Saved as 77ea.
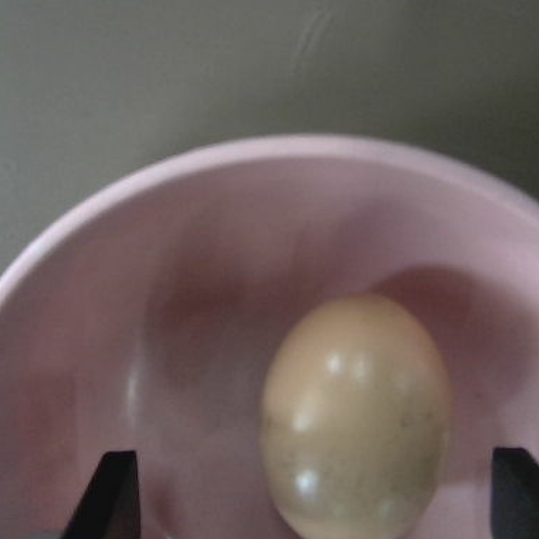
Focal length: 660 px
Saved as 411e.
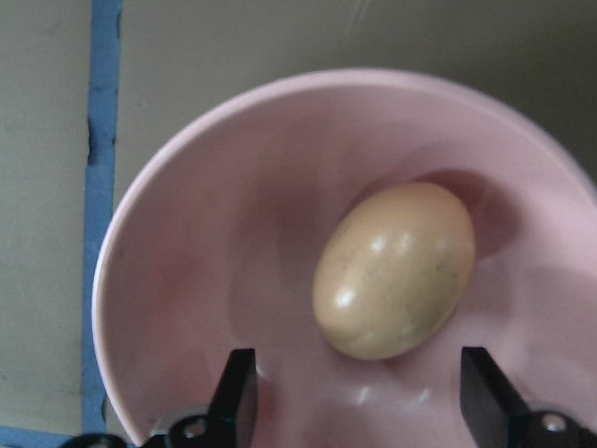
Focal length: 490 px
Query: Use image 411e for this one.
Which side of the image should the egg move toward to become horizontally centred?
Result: left
